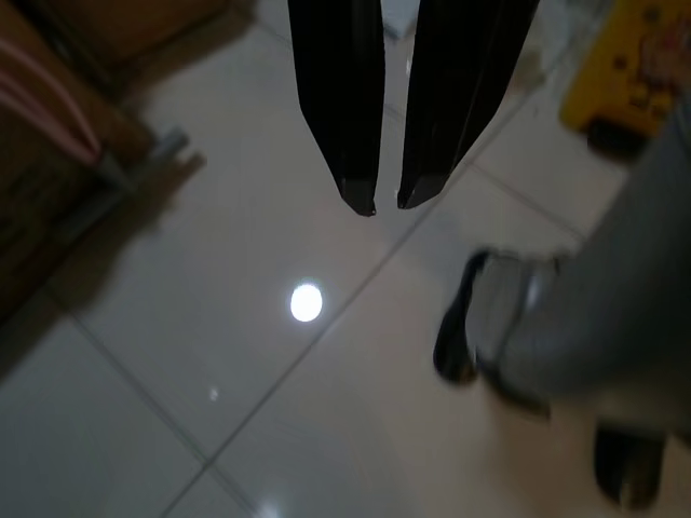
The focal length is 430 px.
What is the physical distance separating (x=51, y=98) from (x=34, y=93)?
1.6cm

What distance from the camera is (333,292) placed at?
23.91 inches

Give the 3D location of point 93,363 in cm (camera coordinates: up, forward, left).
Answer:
(-13.1, 57.4, 34.2)

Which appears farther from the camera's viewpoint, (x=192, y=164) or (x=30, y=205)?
(x=192, y=164)

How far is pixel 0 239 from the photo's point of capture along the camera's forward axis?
0.472 m

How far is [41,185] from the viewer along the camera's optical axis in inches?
18.59

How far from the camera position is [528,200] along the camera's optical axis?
0.638 m

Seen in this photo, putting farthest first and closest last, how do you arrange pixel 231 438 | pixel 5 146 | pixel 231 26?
pixel 231 26
pixel 231 438
pixel 5 146

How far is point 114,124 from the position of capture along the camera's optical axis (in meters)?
0.520

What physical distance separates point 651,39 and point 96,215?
0.688 meters

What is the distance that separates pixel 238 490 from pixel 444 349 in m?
0.318

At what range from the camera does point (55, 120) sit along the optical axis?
0.430 meters

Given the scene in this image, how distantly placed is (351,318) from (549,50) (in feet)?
1.849

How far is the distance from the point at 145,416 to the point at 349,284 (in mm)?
324

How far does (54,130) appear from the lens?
43.2 cm

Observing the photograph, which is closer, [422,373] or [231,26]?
[422,373]

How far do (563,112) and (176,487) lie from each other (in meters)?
0.767

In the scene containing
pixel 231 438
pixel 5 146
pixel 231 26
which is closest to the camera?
pixel 5 146

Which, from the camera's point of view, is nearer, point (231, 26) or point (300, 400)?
point (300, 400)

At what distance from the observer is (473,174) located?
0.653 meters

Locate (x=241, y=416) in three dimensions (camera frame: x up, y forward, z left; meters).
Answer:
(-0.198, 0.563, 0.138)

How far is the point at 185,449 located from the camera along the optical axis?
551mm

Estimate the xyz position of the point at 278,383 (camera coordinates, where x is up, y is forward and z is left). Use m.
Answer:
(-0.157, 0.574, 0.091)
